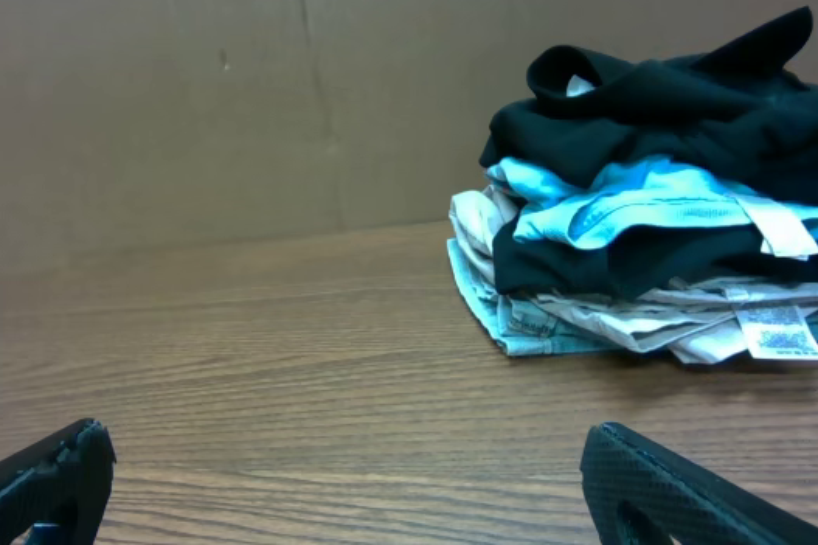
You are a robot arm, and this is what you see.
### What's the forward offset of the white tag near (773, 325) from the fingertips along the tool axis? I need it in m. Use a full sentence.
The axial distance from the jaws to the white tag near (773, 325) is 0.188 m.

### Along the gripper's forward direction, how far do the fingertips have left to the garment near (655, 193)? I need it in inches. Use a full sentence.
The garment near (655, 193) lies ahead of the gripper tips, along the gripper axis, by 8.8 in.

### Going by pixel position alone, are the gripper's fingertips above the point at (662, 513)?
Yes.

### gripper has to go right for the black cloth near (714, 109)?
yes

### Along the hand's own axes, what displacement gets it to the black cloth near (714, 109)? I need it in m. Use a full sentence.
The gripper should go 0.221 m right, 0.031 m up and 0.242 m forward.

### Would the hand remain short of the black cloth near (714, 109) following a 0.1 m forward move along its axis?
yes

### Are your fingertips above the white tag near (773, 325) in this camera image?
No.

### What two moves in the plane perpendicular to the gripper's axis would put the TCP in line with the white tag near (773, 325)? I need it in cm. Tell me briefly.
Shift 25.6 cm right and 8.8 cm down.

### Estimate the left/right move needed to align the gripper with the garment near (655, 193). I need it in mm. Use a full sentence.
The TCP must translate sideways to align with the garment near (655, 193), by 186 mm right.

